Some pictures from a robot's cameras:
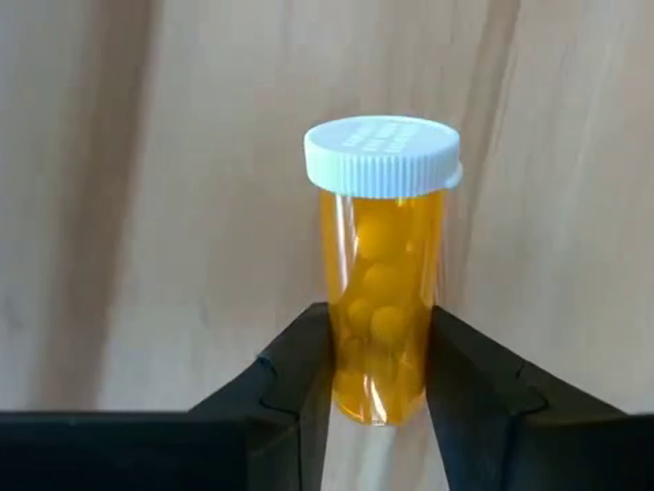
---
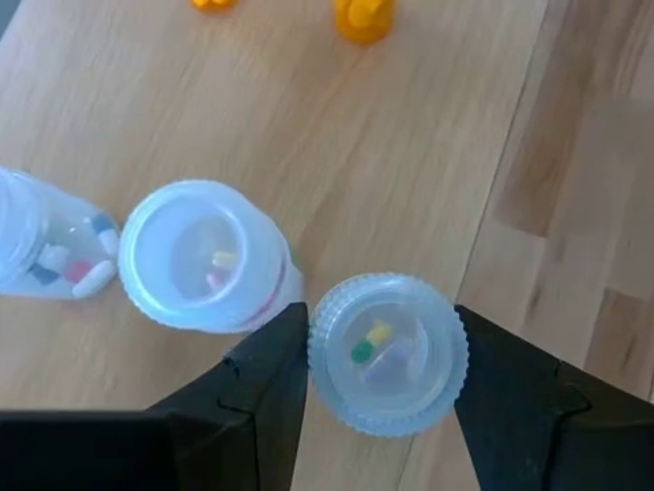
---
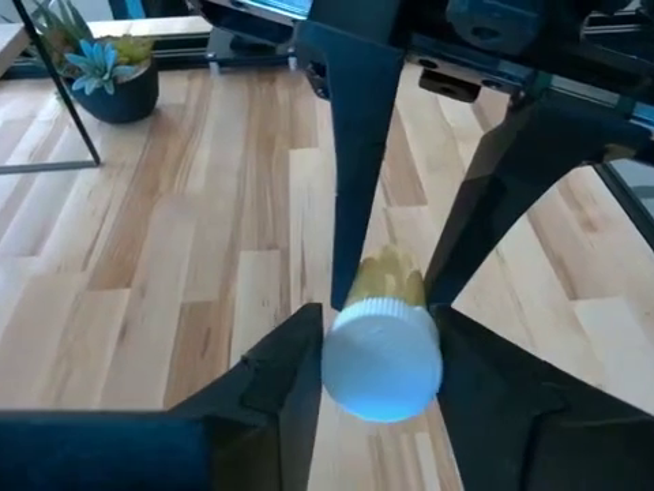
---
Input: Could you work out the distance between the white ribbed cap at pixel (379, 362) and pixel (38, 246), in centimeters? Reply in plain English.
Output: Estimated: 42.1 cm.
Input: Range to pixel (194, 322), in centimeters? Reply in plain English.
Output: It's 34.6 cm away.
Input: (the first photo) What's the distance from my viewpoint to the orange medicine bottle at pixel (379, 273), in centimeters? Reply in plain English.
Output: 8.4 cm, roughly.
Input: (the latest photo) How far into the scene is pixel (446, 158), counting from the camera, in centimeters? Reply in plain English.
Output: 47.1 cm or so.
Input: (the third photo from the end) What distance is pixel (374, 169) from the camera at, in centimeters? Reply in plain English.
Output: Depth: 7.4 cm.
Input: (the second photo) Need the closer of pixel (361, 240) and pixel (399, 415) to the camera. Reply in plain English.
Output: Going with pixel (399, 415).
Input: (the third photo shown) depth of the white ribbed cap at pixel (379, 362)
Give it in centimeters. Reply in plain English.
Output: Estimated at 8.9 cm.
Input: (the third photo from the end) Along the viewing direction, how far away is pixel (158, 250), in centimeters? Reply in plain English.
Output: The depth is 12.3 cm.
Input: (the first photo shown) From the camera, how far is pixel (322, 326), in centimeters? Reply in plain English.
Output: 9.0 cm.
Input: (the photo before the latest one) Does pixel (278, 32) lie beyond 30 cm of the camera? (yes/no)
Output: No
